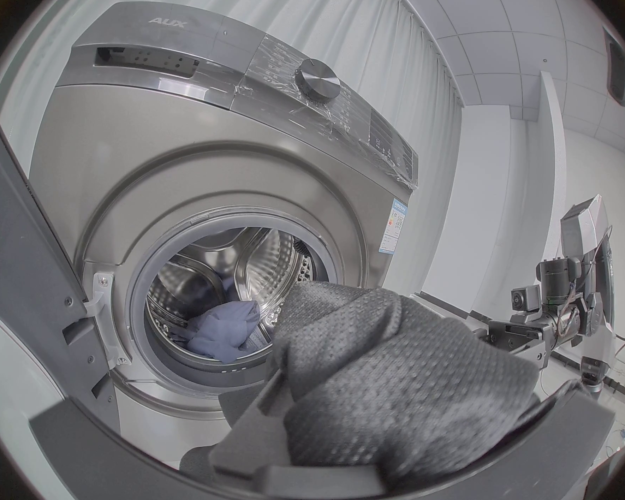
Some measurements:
By my estimate, point [285, 266] is 0.641 m from the camera.
Seen from the camera, point [255, 352] lies further off than point [243, 378] by about 0.058 m.
Of point [402, 123] and point [457, 125], the more distant from the viewpoint is point [457, 125].
